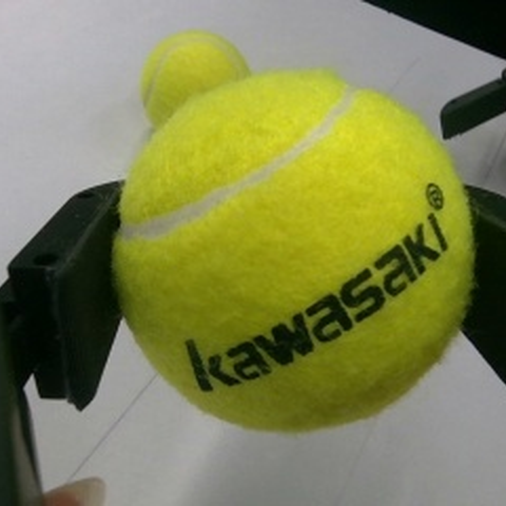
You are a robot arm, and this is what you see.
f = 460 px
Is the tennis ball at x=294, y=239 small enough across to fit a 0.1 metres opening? yes
